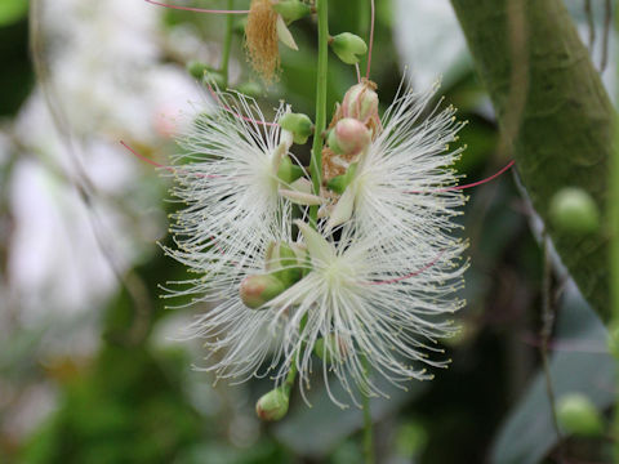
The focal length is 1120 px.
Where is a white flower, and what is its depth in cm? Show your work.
Location: (228, 193)
Endpoints: (213, 297), (241, 96)
Size in pixels = √((241 − 213)² + (297 − 96)²) = 203 px
True size ≈ 5.6 cm
Distance = focal length × true size ÷ size in pixels = 1120 × 5.6 ÷ 203 = 30.9 cm
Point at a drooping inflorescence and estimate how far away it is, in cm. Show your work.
Location: (330, 257)
Endpoints: (237, 94), (395, 383)
Size in pixels = √((395 − 237)² + (383 − 94)²) = 329 px
True size ≈ 8.8 cm
Distance = focal length × true size ÷ size in pixels = 1120 × 8.8 ÷ 329 = 30.0 cm
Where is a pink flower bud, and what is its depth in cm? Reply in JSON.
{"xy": [348, 137], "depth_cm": 26.7}
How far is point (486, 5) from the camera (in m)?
0.320
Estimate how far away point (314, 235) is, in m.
0.278
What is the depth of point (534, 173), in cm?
33.1
